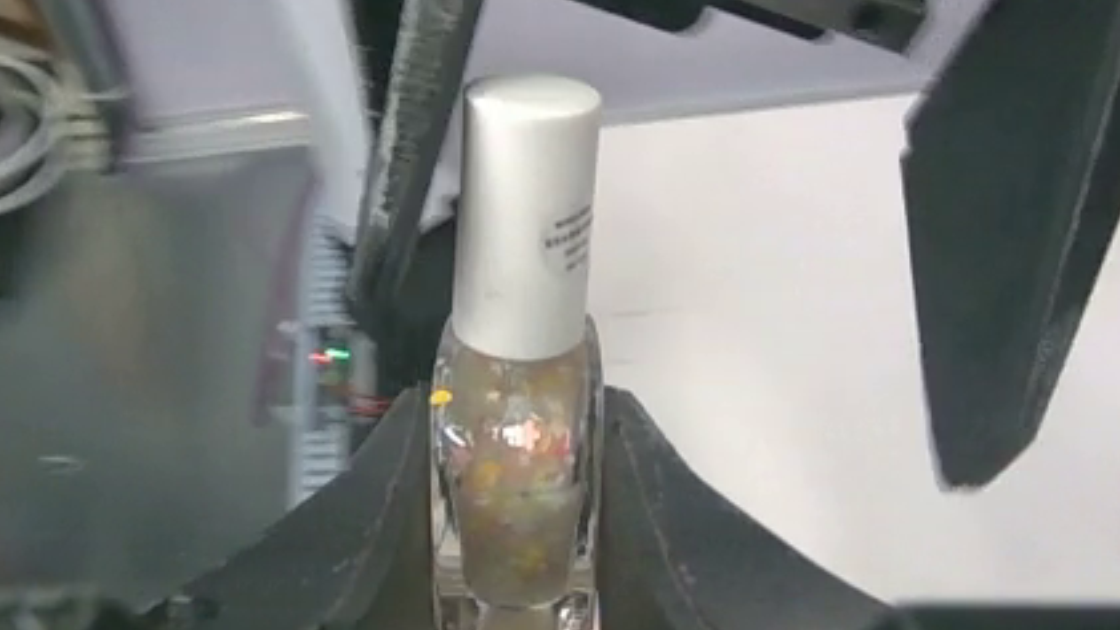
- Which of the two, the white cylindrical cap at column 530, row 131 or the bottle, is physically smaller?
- The white cylindrical cap.
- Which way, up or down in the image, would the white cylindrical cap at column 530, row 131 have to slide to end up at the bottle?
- Down.
